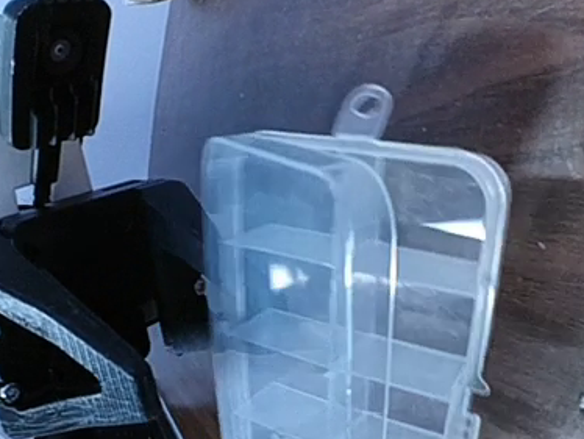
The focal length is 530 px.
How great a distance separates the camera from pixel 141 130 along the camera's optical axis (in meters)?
0.70

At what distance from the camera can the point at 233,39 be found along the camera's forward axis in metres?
0.36

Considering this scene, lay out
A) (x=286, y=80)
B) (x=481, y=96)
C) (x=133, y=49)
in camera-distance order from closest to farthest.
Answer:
(x=481, y=96) → (x=286, y=80) → (x=133, y=49)

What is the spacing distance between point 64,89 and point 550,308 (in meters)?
0.16

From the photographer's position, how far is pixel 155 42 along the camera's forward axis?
69.4 cm

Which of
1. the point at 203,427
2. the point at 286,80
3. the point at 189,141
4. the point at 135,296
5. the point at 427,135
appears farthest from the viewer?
the point at 189,141

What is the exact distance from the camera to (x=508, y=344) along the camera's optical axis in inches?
4.89

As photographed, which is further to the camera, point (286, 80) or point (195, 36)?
point (195, 36)

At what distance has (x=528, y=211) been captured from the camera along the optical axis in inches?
4.81

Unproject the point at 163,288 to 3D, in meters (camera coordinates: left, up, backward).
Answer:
(0.051, -0.026, -0.204)

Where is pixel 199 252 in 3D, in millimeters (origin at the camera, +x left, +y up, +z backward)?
(33, -11, -185)

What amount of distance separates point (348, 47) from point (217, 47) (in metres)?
0.22

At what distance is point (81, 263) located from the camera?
18.0cm

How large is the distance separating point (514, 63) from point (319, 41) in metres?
0.13

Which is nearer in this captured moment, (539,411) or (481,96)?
(539,411)

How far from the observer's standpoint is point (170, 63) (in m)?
0.59

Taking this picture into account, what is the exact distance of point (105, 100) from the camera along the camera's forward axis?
2.225 feet

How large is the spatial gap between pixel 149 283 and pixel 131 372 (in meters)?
0.09

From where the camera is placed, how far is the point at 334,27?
0.734 ft

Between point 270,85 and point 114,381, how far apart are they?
20.6 cm

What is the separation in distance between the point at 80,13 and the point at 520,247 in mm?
149

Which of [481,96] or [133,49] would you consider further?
[133,49]

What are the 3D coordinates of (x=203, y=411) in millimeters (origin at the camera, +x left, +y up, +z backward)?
(70, -144, -382)
